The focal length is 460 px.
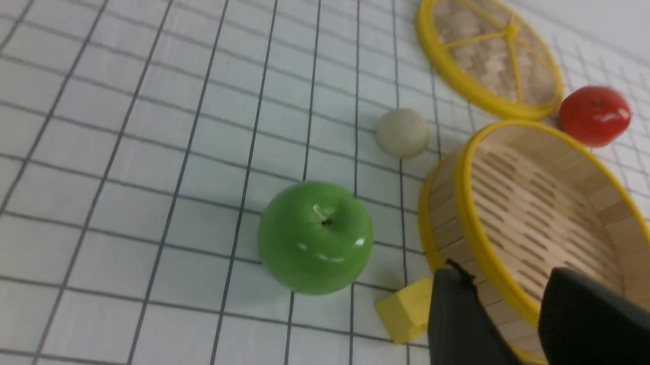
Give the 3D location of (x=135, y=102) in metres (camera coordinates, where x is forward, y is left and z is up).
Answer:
(0.353, 0.147, 0.066)

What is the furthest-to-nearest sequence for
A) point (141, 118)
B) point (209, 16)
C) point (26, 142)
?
point (209, 16), point (141, 118), point (26, 142)

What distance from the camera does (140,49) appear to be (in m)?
0.380

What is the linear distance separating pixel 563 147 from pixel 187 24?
0.382 meters

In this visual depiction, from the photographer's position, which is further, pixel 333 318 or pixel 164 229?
pixel 333 318

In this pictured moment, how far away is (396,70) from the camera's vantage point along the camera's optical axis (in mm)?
506

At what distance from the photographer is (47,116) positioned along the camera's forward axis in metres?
0.320

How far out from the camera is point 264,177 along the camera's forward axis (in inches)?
14.48

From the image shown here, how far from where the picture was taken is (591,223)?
0.472 m

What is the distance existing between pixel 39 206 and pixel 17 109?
0.076m

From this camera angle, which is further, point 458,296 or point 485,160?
point 485,160

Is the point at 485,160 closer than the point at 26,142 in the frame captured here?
No

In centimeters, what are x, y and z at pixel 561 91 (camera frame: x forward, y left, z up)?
(59.4, -30.2, 12.5)

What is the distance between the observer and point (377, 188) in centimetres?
41.1

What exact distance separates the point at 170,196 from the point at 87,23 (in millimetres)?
166

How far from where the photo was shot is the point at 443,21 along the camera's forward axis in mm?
562

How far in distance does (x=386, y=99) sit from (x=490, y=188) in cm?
13.8

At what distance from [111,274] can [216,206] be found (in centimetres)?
8.3

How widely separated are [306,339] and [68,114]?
0.758 feet

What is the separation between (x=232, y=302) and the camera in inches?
12.21

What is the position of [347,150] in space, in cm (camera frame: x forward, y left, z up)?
(41.9, -1.8, 3.5)

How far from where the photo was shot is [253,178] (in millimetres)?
363

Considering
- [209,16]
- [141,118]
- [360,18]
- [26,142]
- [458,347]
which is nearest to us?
[458,347]
